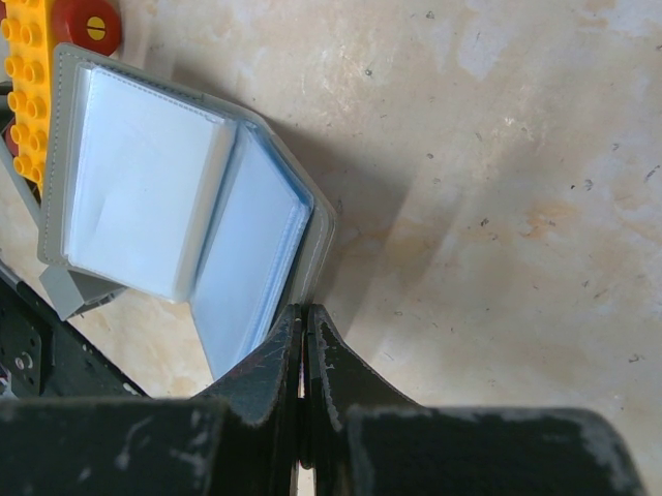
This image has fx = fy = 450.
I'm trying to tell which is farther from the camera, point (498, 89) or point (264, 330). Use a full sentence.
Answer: Between point (498, 89) and point (264, 330), the more distant from the lens is point (264, 330).
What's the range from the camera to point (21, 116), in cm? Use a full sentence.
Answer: Point (21, 116) has a depth from the camera of 22.2 centimeters.
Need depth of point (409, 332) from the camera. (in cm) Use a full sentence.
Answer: Point (409, 332) has a depth from the camera of 17.5 centimeters.
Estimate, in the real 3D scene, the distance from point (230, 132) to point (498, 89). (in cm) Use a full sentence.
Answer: A straight line from point (230, 132) to point (498, 89) would be 9.6 centimeters long.
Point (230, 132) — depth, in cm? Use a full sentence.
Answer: Point (230, 132) lies at roughly 17.0 centimeters from the camera.
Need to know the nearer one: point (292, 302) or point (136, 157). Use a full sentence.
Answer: Of point (292, 302) and point (136, 157), nearest the camera position is point (292, 302).
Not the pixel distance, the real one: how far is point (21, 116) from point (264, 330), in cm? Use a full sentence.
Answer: The distance from point (21, 116) to point (264, 330) is 17.7 centimeters.
